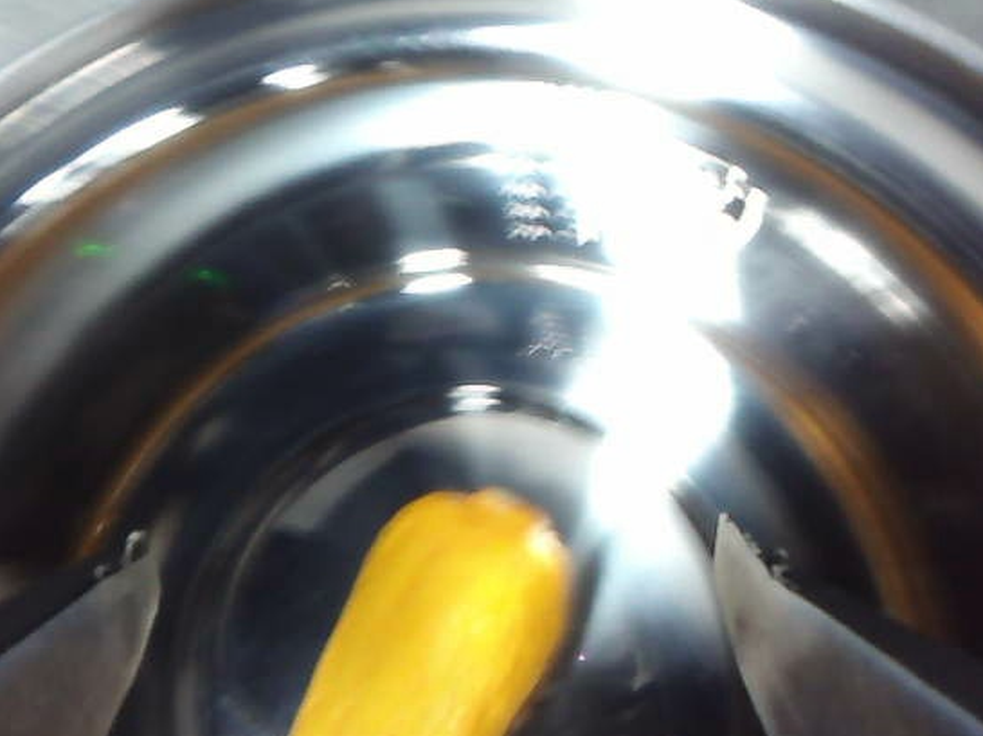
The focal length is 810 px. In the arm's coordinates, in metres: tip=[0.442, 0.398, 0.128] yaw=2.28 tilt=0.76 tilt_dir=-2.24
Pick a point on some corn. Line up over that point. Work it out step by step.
Corn: at (429, 664)
Going straight down, the gripper lands at: (461, 578)
Error right in the image ≈ -0.007 m
Error up in the image ≈ -0.015 m
Image right, in the arm's axes = (cos(yaw), sin(yaw)) = (cos(2.28), sin(2.28)) = (-0.651, 0.759)
Image up, in the arm's axes = (-sin(yaw), cos(yaw)) = (-0.759, -0.651)
Move = error right * image right + error up * image up = -0.007 * (-0.651, 0.759) + (-0.015) * (-0.759, -0.651) = (0.016, 0.004) m
Goal = tip + move = (0.442, 0.398) + (0.016, 0.004) = (0.458, 0.402) m
Distance to move = sqrt(0.016^2 + 0.004^2) = 0.016 m
Already lined up (within 0.02 m)? 0.016 < 0.02, so yes
